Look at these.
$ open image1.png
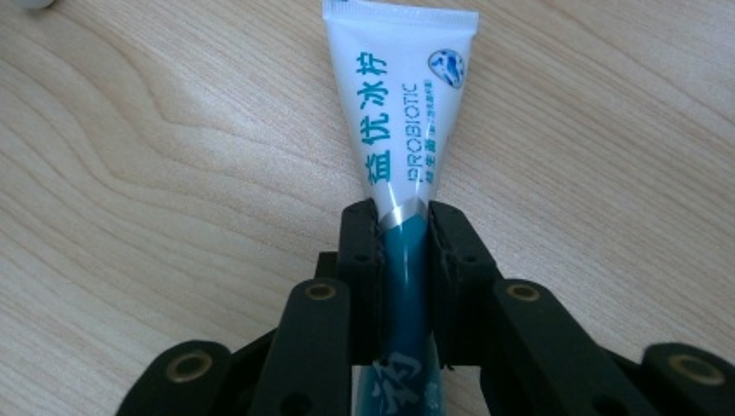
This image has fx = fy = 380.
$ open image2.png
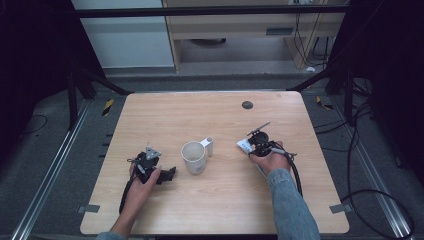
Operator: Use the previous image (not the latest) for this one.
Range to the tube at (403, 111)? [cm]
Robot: From the lens, the tube at (403, 111) is about 9.1cm away.
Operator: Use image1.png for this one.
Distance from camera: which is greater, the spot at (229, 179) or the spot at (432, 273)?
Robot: Between the spot at (229, 179) and the spot at (432, 273), the one lying at greater depth is the spot at (229, 179).
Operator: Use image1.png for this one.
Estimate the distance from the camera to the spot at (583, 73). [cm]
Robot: Along the camera's viewing axis, the spot at (583, 73) is 12.7cm out.
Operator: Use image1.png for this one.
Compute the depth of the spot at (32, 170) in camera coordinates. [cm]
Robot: The depth of the spot at (32, 170) is 12.5cm.
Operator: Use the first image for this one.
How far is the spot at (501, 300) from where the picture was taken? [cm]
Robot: The spot at (501, 300) has a depth from the camera of 6.8cm.
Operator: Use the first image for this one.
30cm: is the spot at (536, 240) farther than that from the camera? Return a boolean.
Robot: false
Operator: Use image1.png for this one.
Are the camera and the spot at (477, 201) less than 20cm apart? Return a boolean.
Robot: true
